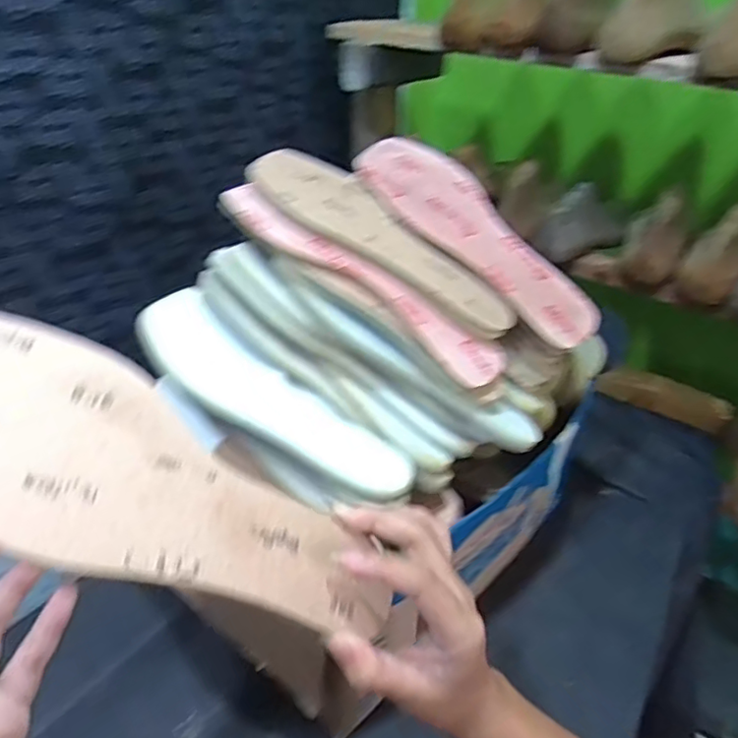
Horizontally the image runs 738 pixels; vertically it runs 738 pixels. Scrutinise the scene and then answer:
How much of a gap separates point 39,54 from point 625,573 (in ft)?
2.441

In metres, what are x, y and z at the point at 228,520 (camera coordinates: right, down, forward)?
(-0.060, 0.065, 0.264)

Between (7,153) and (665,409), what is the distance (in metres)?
0.832

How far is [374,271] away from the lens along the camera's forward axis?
444 millimetres

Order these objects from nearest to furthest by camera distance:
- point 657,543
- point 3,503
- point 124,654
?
point 3,503 → point 124,654 → point 657,543

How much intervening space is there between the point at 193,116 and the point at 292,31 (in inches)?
6.95

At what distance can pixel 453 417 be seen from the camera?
1.487 feet

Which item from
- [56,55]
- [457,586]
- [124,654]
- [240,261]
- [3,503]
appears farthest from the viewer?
[56,55]

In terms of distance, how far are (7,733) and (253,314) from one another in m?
0.287

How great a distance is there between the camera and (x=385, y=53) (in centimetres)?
73.7

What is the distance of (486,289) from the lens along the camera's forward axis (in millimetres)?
463

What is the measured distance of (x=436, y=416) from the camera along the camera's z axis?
1.499 ft

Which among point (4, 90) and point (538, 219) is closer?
point (4, 90)

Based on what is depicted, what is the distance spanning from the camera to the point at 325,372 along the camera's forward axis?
0.471 meters

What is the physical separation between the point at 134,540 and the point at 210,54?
2.081 feet

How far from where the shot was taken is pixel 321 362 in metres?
0.471

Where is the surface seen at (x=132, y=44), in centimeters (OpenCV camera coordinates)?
(-23.9, -32.8, 61.9)

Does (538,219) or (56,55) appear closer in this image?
(56,55)

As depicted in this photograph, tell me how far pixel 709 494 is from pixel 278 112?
0.712 metres

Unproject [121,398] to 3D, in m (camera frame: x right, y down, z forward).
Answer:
(-0.107, 0.013, 0.266)

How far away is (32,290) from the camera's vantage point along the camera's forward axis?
0.638 meters

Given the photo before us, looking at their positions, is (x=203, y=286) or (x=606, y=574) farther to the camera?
(x=606, y=574)

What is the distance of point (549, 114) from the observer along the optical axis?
0.971m
